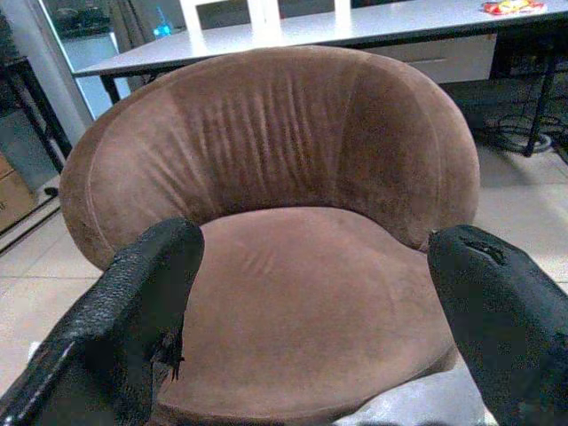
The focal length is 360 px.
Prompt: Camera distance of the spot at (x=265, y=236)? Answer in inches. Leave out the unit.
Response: 31.8

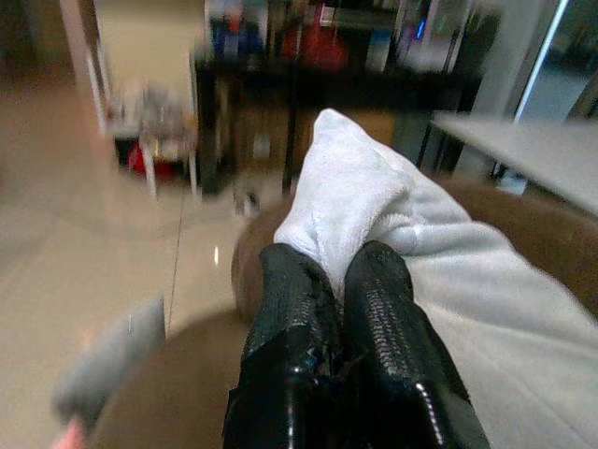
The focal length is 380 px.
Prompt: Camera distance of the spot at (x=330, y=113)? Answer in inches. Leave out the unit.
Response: 7.3

